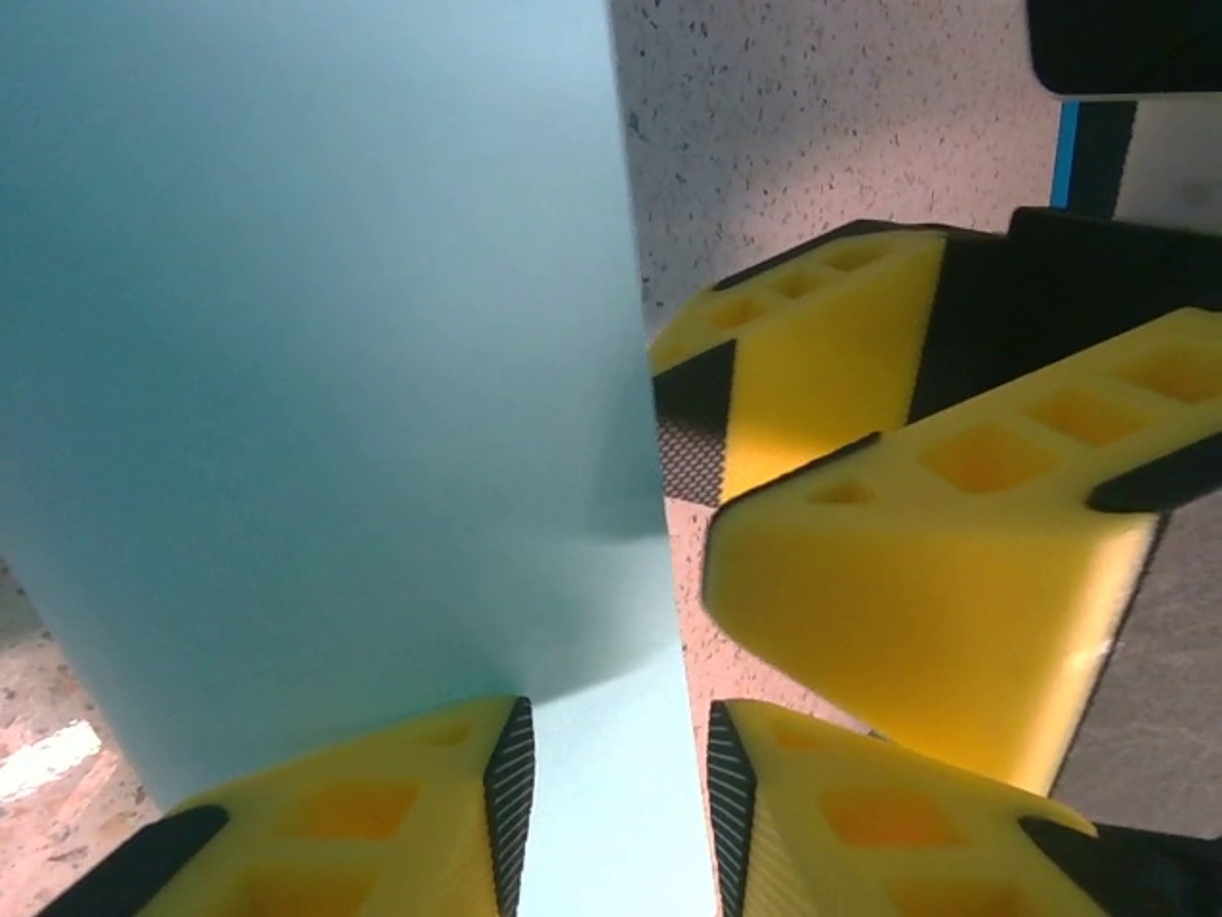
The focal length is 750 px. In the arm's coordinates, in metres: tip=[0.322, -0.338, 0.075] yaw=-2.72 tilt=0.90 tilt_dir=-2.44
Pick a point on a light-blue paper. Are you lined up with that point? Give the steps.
Light-blue paper: pixel (329, 459)
Spot straight below the gripper: (598, 719)
Gap right in the picture ≈ -0.028 m
Gap up in the picture ≈ 0.039 m
Picture right, in the arm's axes = (cos(yaw), sin(yaw)) = (cos(-2.72), sin(-2.72)) = (-0.912, -0.409)
Picture up, in the arm's axes = (-sin(yaw), cos(yaw)) = (0.409, -0.912)
Move = gap right × picture right + gap up × picture up = -0.028 × (-0.912, -0.409) + 0.039 × (0.409, -0.912) = (0.041, -0.024) m
New position = tip + move = (0.322, -0.338) + (0.041, -0.024) = (0.363, -0.362) m
Length of the move = √(0.041² + (-0.024)²) = 0.048 m
Lined up (within 0.02 m)? 0.048 ≥ 0.02, so no
